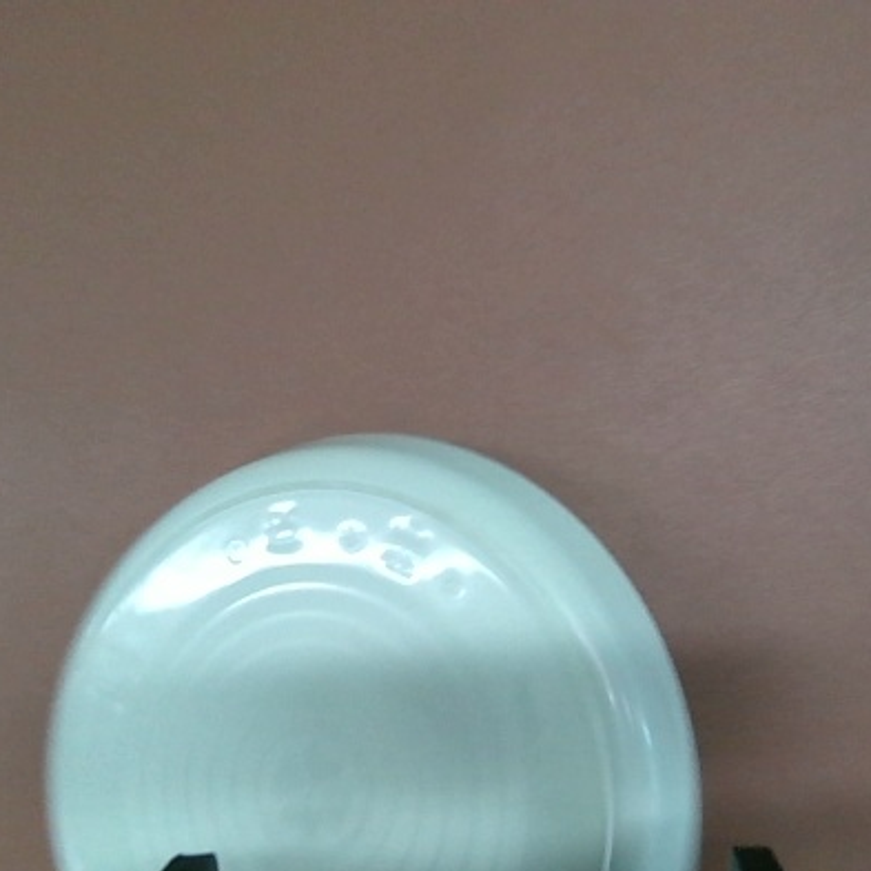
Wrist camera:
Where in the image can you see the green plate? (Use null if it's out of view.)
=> <373, 730>
